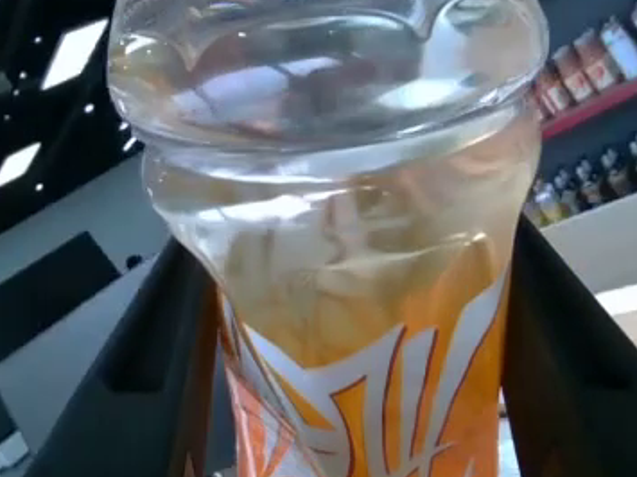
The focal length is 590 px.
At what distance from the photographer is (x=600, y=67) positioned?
174.3cm

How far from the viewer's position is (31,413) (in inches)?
38.12

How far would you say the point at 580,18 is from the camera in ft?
6.03

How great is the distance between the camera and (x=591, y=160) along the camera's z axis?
1.91m

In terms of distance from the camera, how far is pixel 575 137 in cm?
188.9

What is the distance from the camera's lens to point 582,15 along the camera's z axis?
1.83 m
